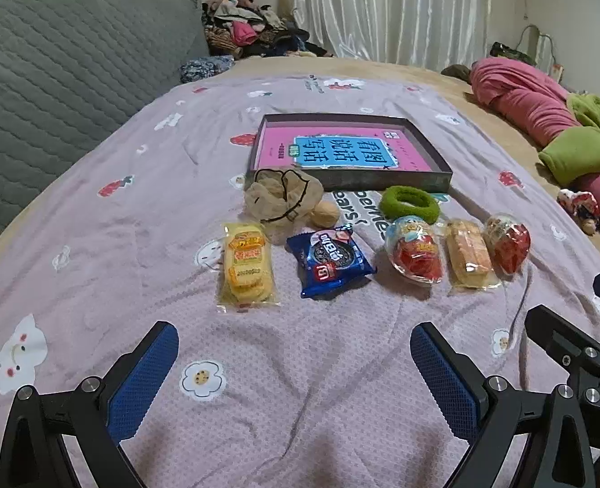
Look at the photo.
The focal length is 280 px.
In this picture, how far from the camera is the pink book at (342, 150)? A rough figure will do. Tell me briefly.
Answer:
Looks like 47 cm.
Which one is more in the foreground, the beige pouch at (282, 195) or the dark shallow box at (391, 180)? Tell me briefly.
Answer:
The beige pouch, by the look of it.
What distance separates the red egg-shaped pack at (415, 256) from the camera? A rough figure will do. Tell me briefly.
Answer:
23 cm or so.
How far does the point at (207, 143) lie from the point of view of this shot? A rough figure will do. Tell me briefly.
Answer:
Around 50 cm.
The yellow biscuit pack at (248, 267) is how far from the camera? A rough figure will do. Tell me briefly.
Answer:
The depth is 24 cm.
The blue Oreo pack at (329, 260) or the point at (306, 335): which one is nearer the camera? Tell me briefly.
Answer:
The point at (306, 335), I think.
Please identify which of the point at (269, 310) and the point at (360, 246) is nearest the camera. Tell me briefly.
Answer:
The point at (269, 310), it seems.
